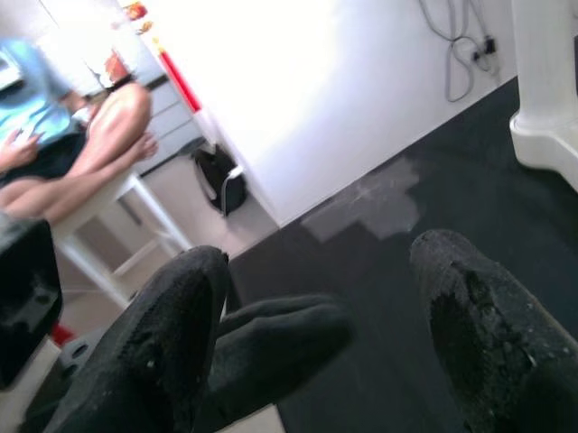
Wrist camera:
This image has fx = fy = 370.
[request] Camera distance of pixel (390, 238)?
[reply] Looking through the camera, pixel (390, 238) is about 34.9 centimeters away.
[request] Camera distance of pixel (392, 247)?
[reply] Looking through the camera, pixel (392, 247) is about 33.6 centimeters away.
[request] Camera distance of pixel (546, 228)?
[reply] Looking through the camera, pixel (546, 228) is about 27.7 centimeters away.
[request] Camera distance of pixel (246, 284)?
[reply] Looking through the camera, pixel (246, 284) is about 40.1 centimeters away.
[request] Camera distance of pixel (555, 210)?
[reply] Looking through the camera, pixel (555, 210) is about 28.7 centimeters away.
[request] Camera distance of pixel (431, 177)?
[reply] Looking through the camera, pixel (431, 177) is about 39.5 centimeters away.
